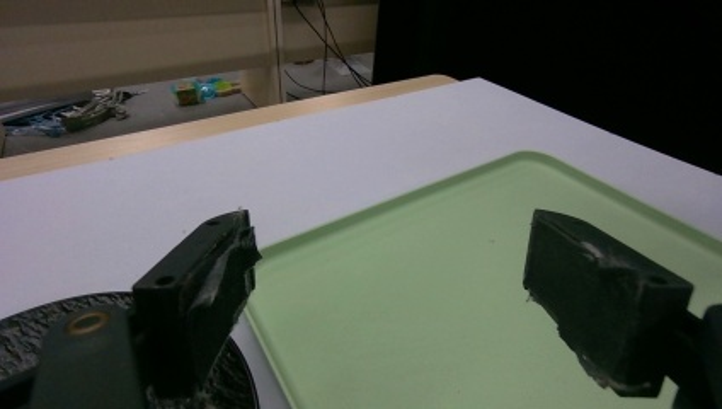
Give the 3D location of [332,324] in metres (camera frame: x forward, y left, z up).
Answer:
(0.258, 0.020, -0.084)

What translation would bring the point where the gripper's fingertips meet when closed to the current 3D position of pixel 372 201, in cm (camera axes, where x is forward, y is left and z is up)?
(26.1, -0.1, 1.0)

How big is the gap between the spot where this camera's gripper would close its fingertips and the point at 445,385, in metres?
0.162

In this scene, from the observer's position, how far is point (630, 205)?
14.95 inches

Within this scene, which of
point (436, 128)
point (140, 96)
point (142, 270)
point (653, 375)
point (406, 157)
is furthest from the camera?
point (140, 96)

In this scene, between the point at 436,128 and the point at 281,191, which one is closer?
the point at 281,191

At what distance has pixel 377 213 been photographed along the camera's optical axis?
1.150 feet

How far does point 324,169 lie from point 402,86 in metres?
0.368

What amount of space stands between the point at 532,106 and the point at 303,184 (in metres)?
0.414

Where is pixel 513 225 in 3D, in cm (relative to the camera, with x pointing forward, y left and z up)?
(35.3, -14.5, -2.0)

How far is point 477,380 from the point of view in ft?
0.762

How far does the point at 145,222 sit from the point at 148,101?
2.154m

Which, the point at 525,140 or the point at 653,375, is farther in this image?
the point at 525,140

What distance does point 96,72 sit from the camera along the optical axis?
1.341 meters

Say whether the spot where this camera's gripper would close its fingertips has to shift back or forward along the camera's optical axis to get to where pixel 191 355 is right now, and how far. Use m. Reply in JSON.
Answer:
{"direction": "back", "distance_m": 0.046}

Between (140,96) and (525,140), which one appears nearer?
(525,140)

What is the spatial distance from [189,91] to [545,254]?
2359 mm

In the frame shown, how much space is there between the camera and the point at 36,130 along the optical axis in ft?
5.912

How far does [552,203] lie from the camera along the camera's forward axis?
1.259 feet

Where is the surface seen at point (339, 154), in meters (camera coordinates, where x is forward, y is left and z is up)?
(0.442, 0.026, 0.060)

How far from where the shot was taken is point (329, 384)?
226 millimetres

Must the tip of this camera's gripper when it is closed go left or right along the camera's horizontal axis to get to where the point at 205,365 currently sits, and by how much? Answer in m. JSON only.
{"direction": "left", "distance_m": 0.040}

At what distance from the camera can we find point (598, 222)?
364mm

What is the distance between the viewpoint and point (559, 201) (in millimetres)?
388

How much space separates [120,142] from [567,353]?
54.6 cm

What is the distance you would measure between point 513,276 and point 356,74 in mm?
1691

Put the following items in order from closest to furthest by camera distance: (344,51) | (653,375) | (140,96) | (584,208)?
(653,375) → (584,208) → (344,51) → (140,96)
